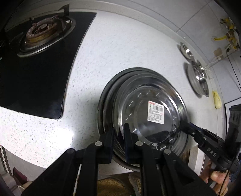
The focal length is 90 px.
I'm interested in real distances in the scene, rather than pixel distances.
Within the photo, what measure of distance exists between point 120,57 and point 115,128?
168mm

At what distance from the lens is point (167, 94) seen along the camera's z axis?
0.584 feet

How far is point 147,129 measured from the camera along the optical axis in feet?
0.476

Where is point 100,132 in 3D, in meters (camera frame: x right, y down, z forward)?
(-0.025, 0.041, 0.120)

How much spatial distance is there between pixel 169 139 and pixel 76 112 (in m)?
0.179

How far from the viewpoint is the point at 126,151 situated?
0.240 feet

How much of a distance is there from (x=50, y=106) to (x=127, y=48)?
23.1 centimetres

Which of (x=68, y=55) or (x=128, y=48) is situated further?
(x=128, y=48)

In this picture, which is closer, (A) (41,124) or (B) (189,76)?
(A) (41,124)

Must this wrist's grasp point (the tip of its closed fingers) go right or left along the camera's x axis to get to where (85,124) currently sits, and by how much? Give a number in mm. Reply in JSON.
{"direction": "left", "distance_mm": 56}

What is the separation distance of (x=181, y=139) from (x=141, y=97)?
0.415 feet

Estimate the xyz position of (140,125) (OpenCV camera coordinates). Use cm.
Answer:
(3.4, 3.8, 14.3)

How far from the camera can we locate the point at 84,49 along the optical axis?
7.20 inches

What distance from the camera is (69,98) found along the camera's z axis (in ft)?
0.486

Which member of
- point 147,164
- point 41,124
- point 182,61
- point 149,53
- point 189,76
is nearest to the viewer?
point 147,164

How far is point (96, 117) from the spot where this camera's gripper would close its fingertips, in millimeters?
46

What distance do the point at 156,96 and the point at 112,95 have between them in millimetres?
89

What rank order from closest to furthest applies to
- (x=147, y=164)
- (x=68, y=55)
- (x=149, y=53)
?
(x=147, y=164), (x=68, y=55), (x=149, y=53)

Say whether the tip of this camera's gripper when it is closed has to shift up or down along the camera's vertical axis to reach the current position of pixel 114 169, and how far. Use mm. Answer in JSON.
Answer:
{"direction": "down", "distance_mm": 90}

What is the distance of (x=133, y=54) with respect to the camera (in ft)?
0.738

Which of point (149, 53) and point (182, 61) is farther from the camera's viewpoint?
point (182, 61)

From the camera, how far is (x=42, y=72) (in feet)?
0.439

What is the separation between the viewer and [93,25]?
0.218 metres

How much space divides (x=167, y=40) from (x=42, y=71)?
0.517 m

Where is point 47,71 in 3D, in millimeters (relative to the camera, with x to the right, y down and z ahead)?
(-143, -61, 138)

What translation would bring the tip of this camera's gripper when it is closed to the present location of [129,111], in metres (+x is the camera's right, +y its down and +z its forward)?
(0.016, -0.019, 0.012)

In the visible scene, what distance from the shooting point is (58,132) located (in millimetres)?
127
